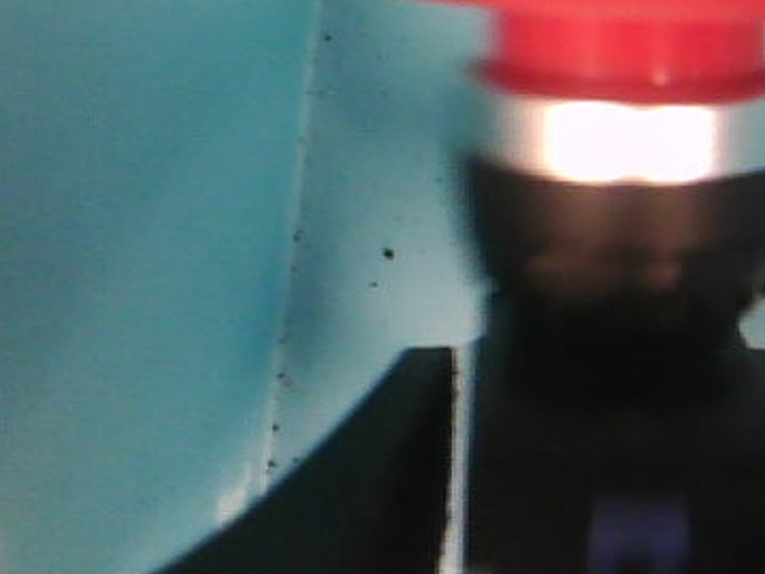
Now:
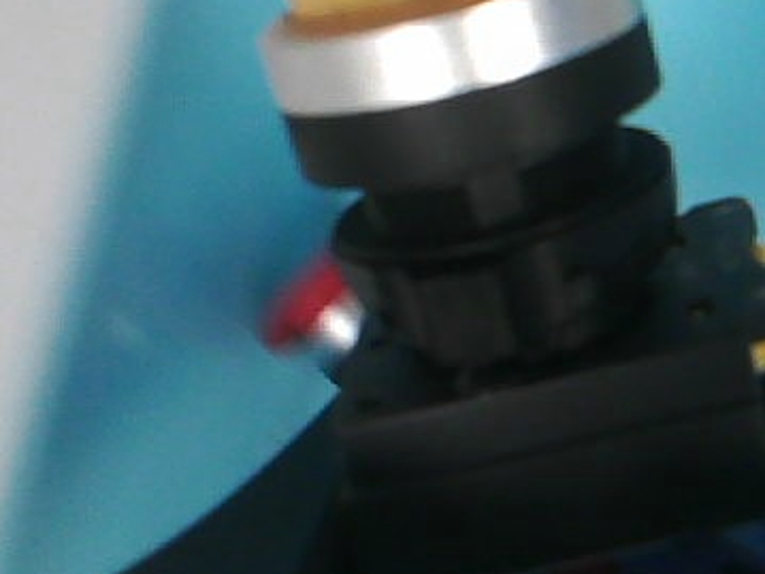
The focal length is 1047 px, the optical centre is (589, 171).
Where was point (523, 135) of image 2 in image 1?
moved
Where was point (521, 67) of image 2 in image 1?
moved
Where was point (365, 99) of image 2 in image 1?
moved
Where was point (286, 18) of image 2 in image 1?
moved
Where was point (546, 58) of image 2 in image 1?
moved
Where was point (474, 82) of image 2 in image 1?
moved
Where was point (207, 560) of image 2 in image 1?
on the gripper
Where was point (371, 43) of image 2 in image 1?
moved
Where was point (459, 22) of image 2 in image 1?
moved
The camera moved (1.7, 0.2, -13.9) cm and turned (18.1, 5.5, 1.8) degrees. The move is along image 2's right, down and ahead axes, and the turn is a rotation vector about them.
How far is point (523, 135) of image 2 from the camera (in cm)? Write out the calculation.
In image 1: it moved, so can't triangulate
Depth by eye: about 7.9 cm
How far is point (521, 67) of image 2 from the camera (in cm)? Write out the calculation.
In image 1: it moved, so can't triangulate
Depth by eye: about 7.8 cm
